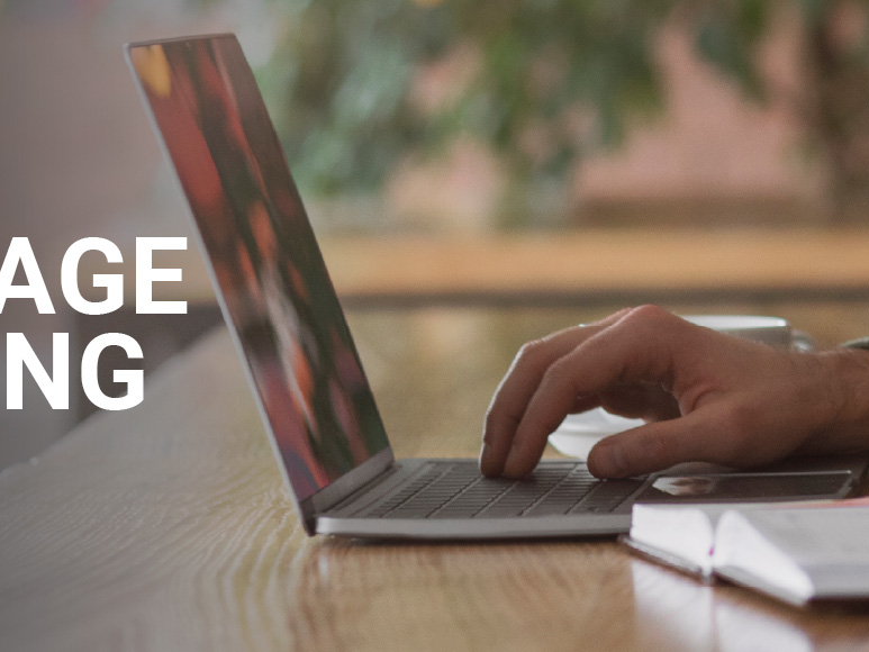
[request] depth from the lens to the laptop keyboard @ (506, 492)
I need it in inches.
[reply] It's roughly 48.1 inches from the lens.
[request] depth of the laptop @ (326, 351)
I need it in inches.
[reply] It's roughly 50.2 inches from the lens.
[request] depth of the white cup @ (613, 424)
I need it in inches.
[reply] It's roughly 54.7 inches from the lens.
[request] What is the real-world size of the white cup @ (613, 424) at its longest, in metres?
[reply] It's 0.141 metres long.
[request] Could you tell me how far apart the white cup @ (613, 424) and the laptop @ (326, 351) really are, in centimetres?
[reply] About 18.6 centimetres.
